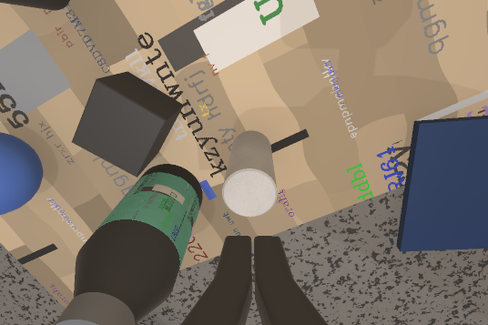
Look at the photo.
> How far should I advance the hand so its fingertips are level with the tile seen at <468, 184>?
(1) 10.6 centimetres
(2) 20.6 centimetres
(1)
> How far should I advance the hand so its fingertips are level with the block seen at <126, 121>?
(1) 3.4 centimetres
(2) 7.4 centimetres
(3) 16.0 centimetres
(2)
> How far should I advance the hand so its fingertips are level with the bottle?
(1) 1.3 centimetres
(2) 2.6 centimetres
(2)
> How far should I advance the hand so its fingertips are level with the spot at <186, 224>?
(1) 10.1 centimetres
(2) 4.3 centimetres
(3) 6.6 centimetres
(3)
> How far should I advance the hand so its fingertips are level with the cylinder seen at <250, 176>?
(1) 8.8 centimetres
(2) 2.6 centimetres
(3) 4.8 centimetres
(3)
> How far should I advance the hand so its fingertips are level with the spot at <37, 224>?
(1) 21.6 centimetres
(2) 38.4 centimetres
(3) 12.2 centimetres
(3)
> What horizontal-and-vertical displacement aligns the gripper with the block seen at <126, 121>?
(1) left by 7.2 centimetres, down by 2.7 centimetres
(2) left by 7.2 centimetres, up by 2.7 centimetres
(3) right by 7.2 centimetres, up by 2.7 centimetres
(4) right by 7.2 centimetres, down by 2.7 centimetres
(2)
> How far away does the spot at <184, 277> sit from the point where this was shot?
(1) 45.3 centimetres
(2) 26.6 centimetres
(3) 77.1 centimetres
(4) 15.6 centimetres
(2)
